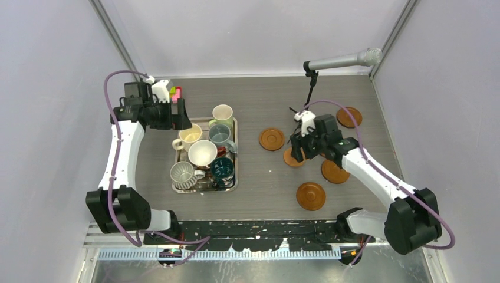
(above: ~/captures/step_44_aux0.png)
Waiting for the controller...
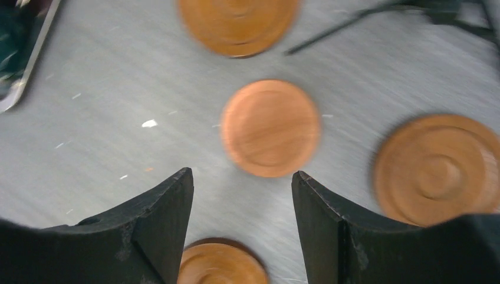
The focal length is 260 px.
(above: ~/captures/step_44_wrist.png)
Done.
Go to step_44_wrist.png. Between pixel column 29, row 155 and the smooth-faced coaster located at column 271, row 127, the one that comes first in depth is the smooth-faced coaster located at column 271, row 127.
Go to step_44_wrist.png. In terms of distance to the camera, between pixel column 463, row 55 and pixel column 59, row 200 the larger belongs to pixel column 59, row 200.
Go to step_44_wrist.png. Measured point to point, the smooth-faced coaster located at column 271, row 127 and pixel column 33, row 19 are 26 cm apart.
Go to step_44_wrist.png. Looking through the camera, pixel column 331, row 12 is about 22 cm away.
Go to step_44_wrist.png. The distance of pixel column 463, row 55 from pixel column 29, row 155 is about 43 cm.
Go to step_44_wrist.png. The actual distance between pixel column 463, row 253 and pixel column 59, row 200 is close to 34 cm.
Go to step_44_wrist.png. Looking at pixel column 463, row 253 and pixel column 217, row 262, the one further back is pixel column 217, row 262.
